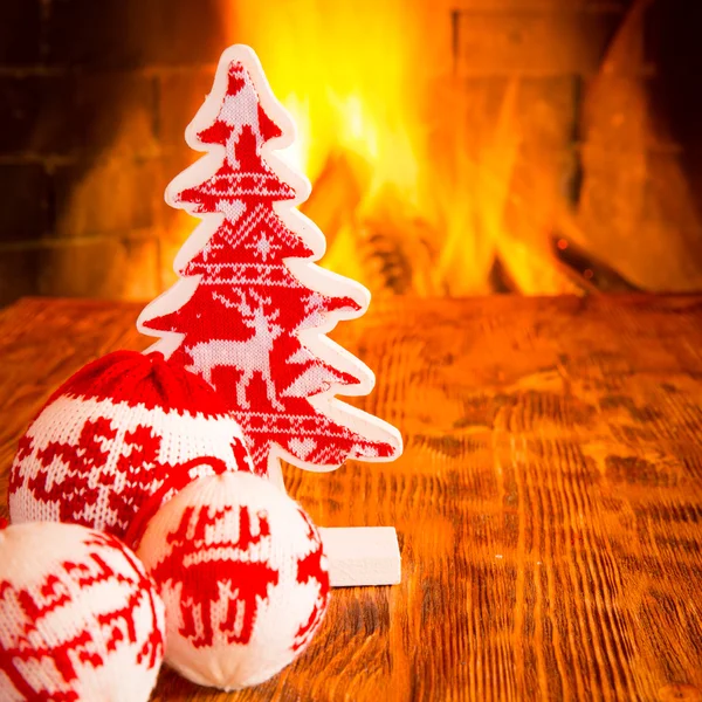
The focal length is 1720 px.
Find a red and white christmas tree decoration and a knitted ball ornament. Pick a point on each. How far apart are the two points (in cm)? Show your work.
Red and white christmas tree decoration: pixel (262, 288), depth ≈ 70.5 cm
Knitted ball ornament: pixel (119, 442), depth ≈ 63.5 cm
Gap in the image plane ≈ 7.7 cm
Depth gap = 70.5 - 63.5 = 7.0 cm
Distance = √(gap in the image plane² + depth gap²) = √(7.7² + 7.0²) = 10.4 cm
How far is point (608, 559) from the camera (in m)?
0.74
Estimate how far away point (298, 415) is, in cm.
71.8
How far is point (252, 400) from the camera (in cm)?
71.8
